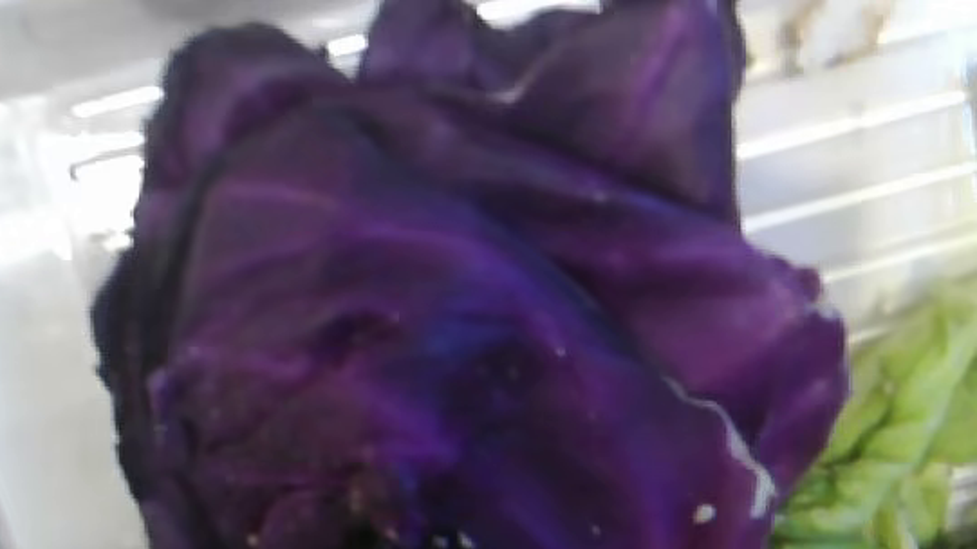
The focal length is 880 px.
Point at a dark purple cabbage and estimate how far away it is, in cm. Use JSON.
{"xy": [448, 289], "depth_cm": 10.9}
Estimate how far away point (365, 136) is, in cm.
11.2
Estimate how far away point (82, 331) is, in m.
0.142
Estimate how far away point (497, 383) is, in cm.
10.9
